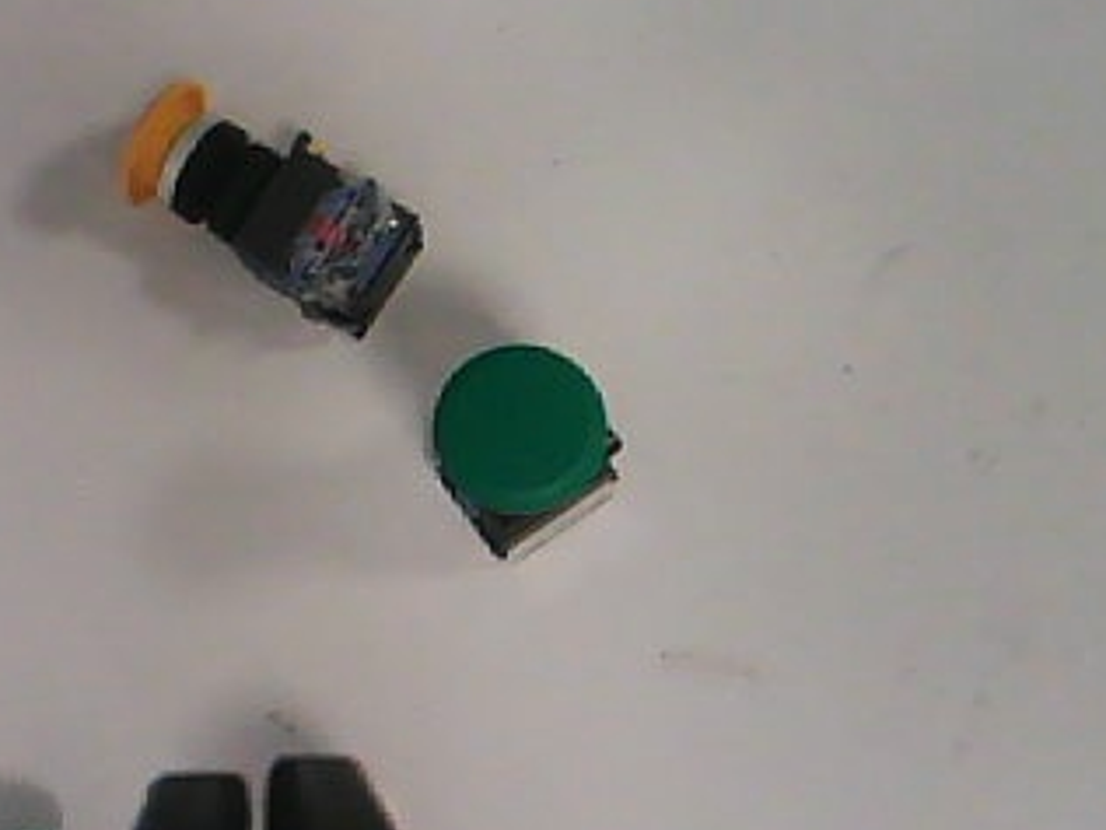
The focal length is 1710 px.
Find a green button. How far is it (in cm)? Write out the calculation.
Location: (523, 436)
Edge pixels: (435, 429), (607, 429)
Apparent size = 607 - 435 = 172 px
True size ~ 3.7 cm
Distance from the camera = focal length * true size / apparent size = 1710 * 3.7 / 172 = 36.8 cm
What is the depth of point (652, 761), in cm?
43.2
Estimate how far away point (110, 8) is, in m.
0.51
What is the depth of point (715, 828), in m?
0.43
